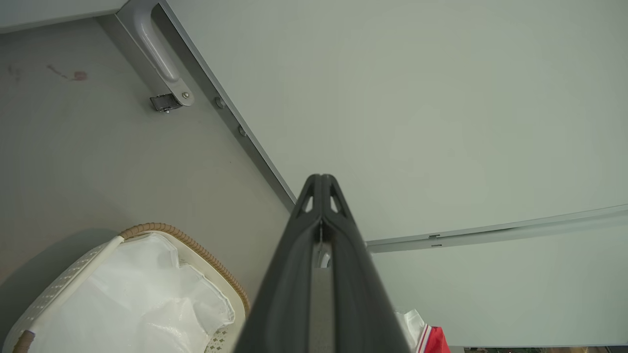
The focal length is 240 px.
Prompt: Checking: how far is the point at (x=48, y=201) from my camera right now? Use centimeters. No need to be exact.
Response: 34 cm

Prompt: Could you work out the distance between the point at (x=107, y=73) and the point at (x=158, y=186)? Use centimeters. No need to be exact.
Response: 24 cm

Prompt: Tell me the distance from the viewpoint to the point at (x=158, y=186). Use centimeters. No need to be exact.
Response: 50 cm

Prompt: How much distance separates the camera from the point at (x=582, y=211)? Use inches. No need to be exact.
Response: 26 in

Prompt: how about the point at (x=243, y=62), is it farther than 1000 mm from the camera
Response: Nope

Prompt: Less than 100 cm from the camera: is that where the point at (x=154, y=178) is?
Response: Yep

